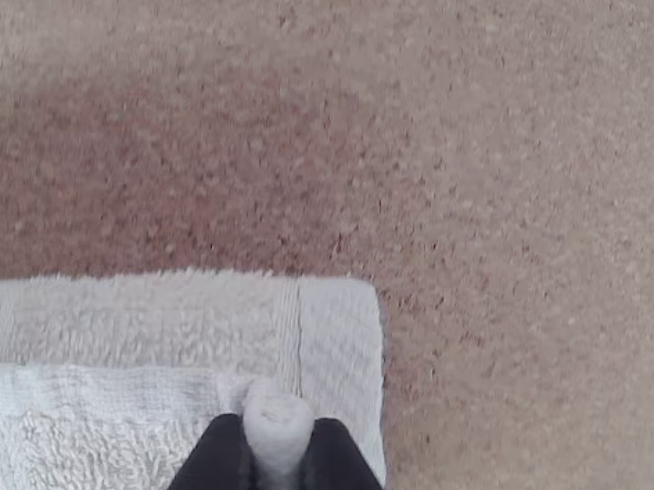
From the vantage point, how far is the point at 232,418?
9.2 centimetres

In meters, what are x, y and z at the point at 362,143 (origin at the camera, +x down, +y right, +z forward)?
(-0.021, 0.007, 0.158)

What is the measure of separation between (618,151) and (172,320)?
4.25 inches

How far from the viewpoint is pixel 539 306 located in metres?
0.165

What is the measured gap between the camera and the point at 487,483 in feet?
0.545

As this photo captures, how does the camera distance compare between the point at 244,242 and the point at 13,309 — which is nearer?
the point at 13,309

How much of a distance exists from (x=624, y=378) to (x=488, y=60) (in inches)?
3.23

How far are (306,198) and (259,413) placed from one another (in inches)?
2.78

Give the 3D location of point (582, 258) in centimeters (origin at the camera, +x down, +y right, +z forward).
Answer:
(0.3, 5.9, 16.6)

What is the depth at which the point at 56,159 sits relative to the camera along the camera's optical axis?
15.0 cm

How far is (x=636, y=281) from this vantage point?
0.169 meters

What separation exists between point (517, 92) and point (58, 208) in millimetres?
102

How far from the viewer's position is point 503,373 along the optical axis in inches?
6.50

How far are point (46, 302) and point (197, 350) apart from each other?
29 millimetres

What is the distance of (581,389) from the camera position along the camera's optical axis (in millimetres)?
168

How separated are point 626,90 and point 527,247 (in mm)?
47

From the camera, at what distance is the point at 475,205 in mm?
162

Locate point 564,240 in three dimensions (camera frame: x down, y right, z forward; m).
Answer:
(-0.001, 0.054, 0.165)

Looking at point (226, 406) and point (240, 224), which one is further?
point (240, 224)

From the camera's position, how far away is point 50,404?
4.91 inches

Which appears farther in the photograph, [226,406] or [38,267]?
[38,267]
